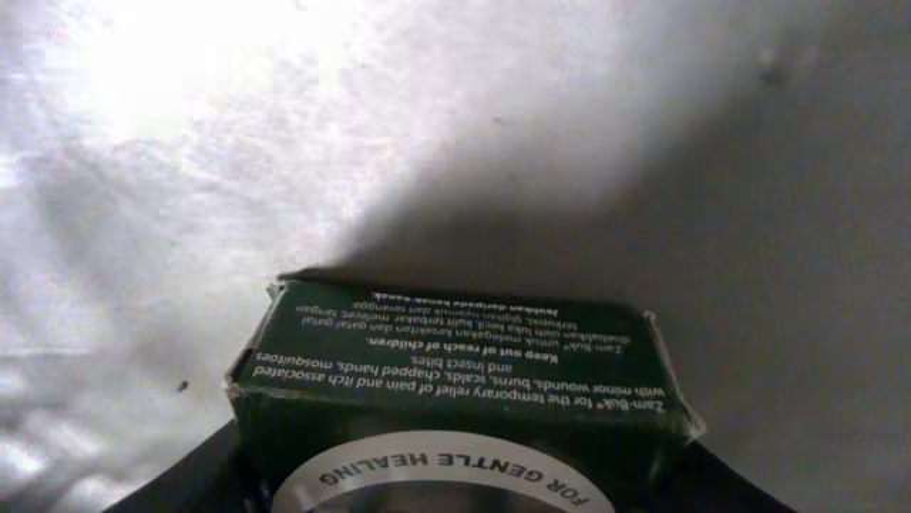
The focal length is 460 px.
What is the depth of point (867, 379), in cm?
8.5
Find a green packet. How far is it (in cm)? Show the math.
Location: (441, 401)
Edge pixels: (228, 394), (682, 398)
Size in pixels = sqrt((682 - 228)^2 + (398 - 394)^2) = 454 px
Actual size ≈ 6.3 cm
Depth = focal length * actual size / size in pixels = 460 * 6.3 / 454 = 6.4 cm
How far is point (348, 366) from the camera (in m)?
0.07
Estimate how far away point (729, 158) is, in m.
0.06
